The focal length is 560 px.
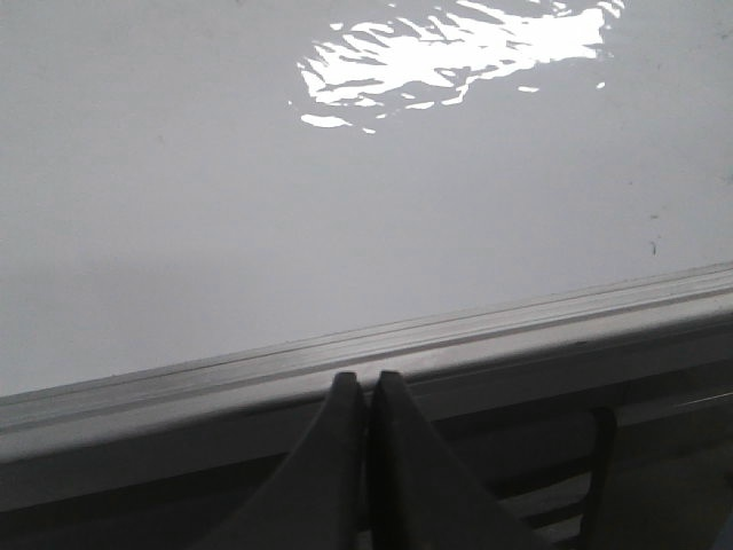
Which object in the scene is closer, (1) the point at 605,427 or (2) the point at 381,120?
(2) the point at 381,120

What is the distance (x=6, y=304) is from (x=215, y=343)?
6.8 centimetres

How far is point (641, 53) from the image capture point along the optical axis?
223 millimetres

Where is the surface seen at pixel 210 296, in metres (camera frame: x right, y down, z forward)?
(-0.053, 0.015, 0.192)

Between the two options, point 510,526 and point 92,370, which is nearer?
point 510,526

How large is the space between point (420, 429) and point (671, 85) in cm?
19.6

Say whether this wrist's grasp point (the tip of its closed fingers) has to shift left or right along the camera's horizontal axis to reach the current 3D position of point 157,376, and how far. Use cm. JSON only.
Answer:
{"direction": "left", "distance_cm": 6.6}

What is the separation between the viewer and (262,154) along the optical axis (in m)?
0.202

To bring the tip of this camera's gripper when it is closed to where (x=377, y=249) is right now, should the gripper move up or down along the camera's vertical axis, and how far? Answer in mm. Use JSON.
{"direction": "up", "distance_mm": 34}

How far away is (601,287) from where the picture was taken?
20.4 centimetres

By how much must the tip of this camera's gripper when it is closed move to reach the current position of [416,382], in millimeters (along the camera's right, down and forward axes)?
(16, 8, 64)

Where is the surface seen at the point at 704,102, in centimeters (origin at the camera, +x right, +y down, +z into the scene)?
(13.2, -5.8, 22.2)

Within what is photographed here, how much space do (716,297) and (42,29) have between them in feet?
0.842

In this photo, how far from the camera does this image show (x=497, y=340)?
0.616 feet

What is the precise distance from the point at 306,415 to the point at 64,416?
0.231 feet

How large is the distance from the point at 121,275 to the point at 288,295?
0.055m

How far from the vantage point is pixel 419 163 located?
207mm

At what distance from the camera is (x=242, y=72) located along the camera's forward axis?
20.7cm

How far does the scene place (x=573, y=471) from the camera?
0.326 meters

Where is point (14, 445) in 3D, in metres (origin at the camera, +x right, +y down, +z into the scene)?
(-0.098, 0.054, 0.158)

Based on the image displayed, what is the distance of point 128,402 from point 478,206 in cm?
13.3

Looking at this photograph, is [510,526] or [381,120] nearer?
[510,526]

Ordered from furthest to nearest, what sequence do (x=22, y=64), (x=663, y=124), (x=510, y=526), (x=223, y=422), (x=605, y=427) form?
(x=605, y=427) → (x=663, y=124) → (x=22, y=64) → (x=223, y=422) → (x=510, y=526)

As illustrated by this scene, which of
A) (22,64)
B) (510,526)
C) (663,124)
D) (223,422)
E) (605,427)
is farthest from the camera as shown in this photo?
(605,427)

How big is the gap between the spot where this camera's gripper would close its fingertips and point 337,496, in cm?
4.6

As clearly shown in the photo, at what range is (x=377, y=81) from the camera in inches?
8.30

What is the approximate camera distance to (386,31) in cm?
21.4
